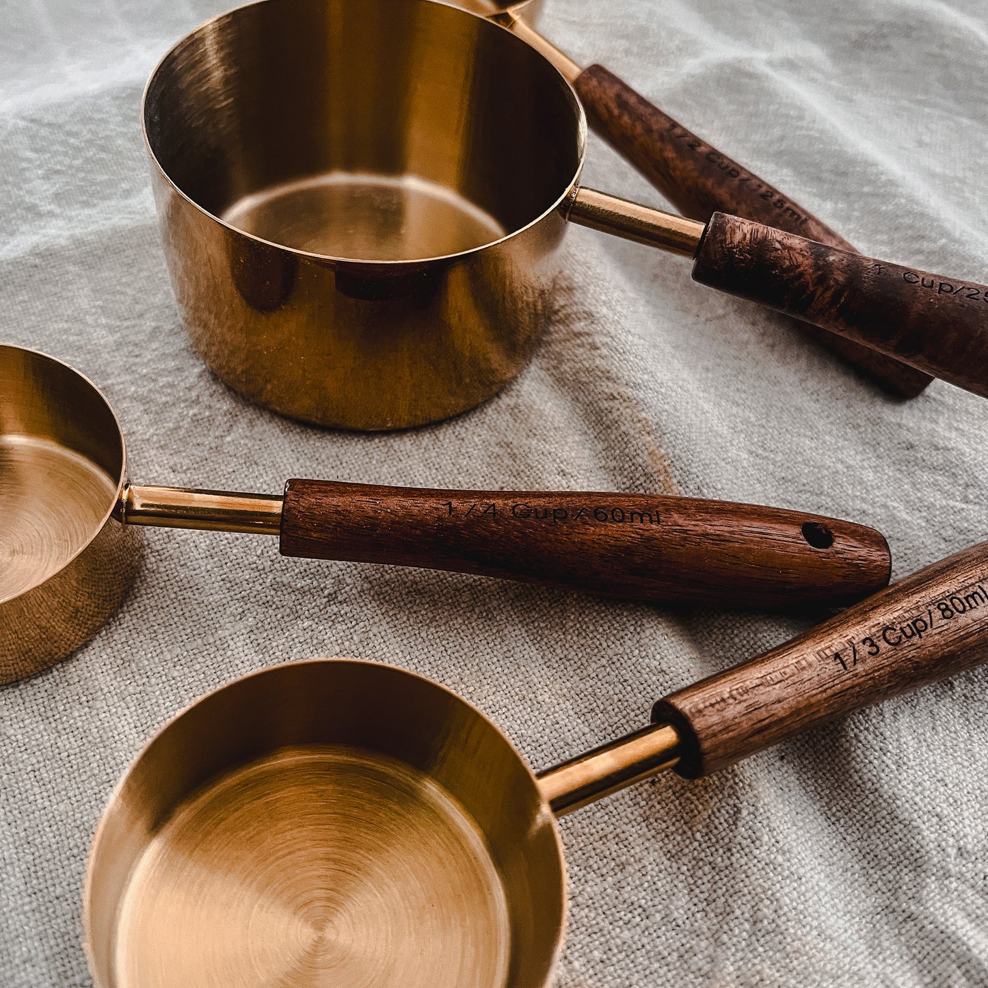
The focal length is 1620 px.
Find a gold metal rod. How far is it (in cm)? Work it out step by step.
Pixel: (199, 510)
Opposite edges: (117, 504), (281, 516)
Size in the image = √((281 - 117)² + (516 - 504)²) = 164 px
Physical size ≈ 2.6 cm
Distance from the camera = focal length · physical size / size in the image = 1620 · 2.6 / 164 = 25.7 cm
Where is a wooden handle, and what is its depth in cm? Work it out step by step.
Pixel: (592, 539)
Opposite edges: (286, 515), (888, 564)
Size in the image = √((888 - 286)² + (564 - 515)²) = 604 px
Physical size ≈ 9.5 cm
Distance from the camera = focal length · physical size / size in the image = 1620 · 9.5 / 604 = 25.5 cm
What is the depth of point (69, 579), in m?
0.244
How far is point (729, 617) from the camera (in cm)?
27.0
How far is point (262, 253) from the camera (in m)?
0.254
